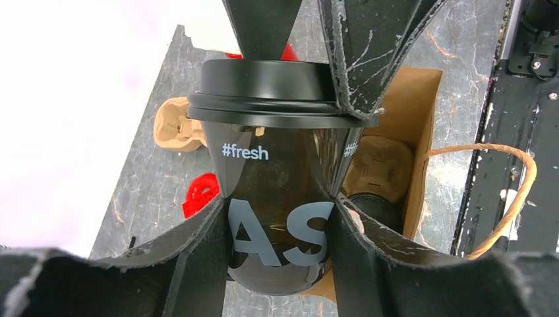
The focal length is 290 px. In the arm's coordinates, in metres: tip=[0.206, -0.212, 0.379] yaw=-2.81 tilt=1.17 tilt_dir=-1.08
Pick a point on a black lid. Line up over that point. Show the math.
Black lid: pixel (276, 94)
Going straight down, the gripper lands at: (280, 195)
Offset right in the picture ≈ 0.022 m
Offset up in the picture ≈ 0.023 m
Picture right, in the arm's axes = (cos(yaw), sin(yaw)) = (cos(-2.81), sin(-2.81)) = (-0.946, -0.326)
Picture up, in the arm's axes = (-sin(yaw), cos(yaw)) = (0.326, -0.946)
Move = offset right · picture right + offset up · picture up = 0.022 · (-0.946, -0.326) + 0.023 · (0.326, -0.946) = (-0.013, -0.029) m
Target = tip + move = (0.206, -0.212) + (-0.013, -0.029) = (0.193, -0.241) m
Distance to move = √((-0.013)² + (-0.029)²) = 0.032 m
Lined up to begin with (within 0.02 m)? 0.032 ≥ 0.02, so no
